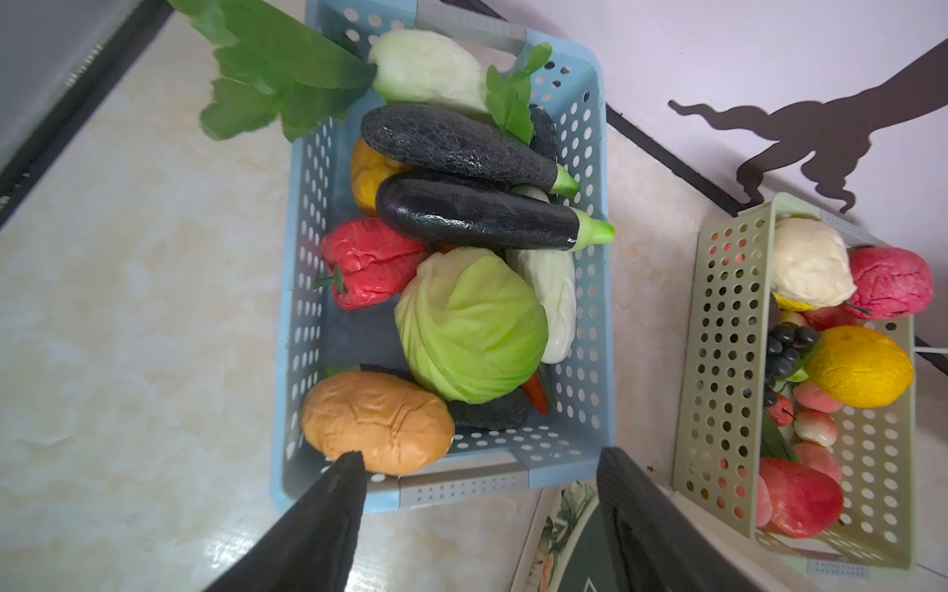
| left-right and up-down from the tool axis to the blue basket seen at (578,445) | right 0.076 metres, down 0.121 metres |
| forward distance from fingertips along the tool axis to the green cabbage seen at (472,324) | 0.092 metres |
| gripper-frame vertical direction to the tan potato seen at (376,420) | down |
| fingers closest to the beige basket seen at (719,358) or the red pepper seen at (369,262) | the red pepper |
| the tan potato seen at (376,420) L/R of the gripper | left |
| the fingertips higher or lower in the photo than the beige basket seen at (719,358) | lower |
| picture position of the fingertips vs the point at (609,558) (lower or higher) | higher |
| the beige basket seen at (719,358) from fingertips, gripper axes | right 0.233 metres, down 0.114 metres, forward 0.187 metres |
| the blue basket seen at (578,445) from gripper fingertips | 0.177 metres |
